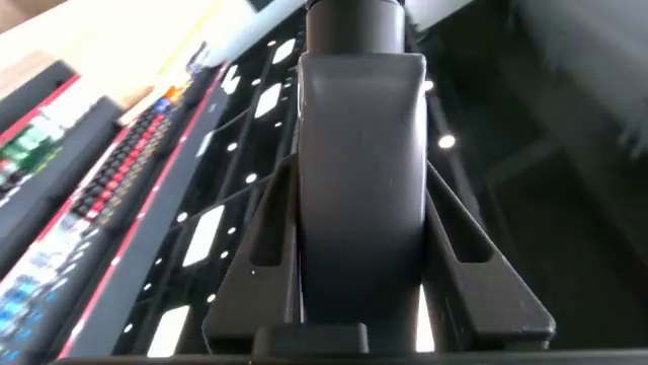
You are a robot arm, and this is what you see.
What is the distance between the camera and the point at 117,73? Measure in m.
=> roughly 0.732 metres
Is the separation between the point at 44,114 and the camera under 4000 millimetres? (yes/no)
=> yes
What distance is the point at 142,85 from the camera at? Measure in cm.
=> roughly 75.2 centimetres
